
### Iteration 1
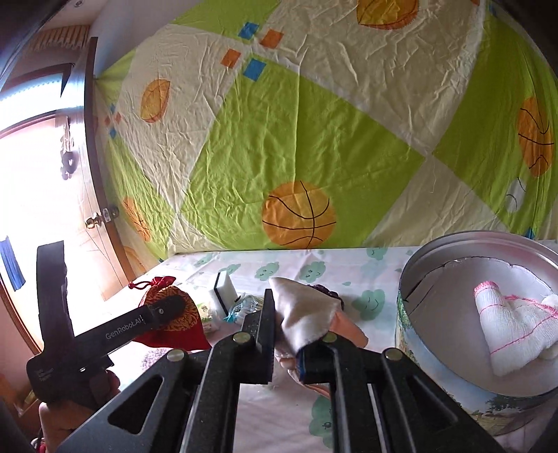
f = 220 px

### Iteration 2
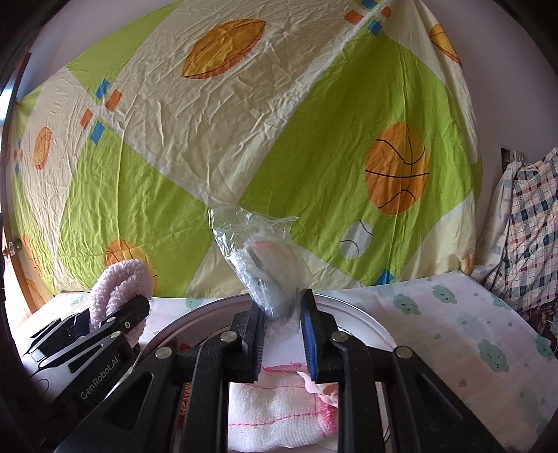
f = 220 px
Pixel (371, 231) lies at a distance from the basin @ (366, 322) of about 18.5 cm.
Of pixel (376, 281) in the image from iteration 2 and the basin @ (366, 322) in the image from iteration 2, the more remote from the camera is pixel (376, 281) in the image from iteration 2.
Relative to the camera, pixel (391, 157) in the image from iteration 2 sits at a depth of 30.8 cm.
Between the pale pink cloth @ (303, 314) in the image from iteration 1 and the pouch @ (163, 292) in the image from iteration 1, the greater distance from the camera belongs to the pouch.
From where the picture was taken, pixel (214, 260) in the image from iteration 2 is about 37.9 cm away.
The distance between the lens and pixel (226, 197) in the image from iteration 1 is 43.4 cm.
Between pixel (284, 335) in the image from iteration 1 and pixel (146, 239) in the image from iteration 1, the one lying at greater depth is pixel (146, 239) in the image from iteration 1.
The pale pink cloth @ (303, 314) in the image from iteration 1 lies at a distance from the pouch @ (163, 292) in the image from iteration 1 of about 16.1 cm.
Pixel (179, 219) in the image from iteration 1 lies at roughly 51.9 cm from the camera.
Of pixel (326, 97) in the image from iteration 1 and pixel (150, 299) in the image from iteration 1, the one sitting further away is pixel (326, 97) in the image from iteration 1.
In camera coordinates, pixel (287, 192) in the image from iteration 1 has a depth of 38.2 cm.
